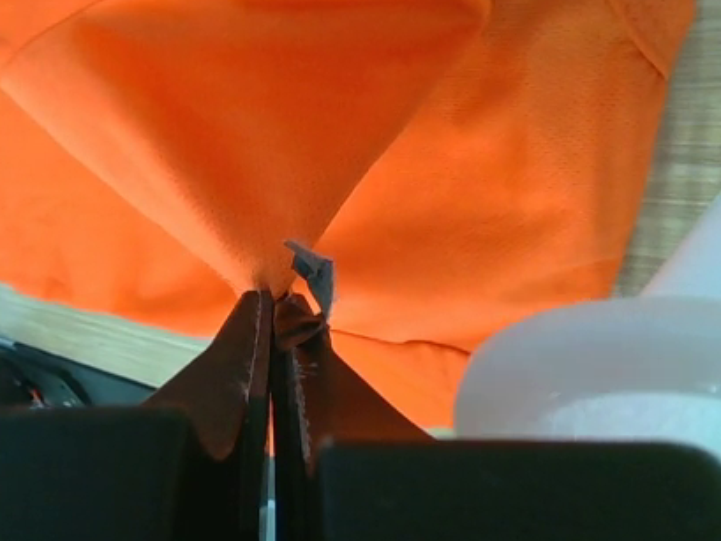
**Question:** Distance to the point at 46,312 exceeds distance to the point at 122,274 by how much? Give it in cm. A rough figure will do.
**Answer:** approximately 13 cm

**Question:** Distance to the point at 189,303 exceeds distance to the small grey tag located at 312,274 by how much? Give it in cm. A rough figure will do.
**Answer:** approximately 20 cm

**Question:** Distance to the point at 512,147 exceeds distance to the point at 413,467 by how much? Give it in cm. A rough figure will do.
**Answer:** approximately 15 cm

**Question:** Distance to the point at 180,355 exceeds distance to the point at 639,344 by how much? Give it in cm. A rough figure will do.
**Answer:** approximately 34 cm

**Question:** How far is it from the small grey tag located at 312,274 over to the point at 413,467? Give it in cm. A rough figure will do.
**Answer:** approximately 11 cm

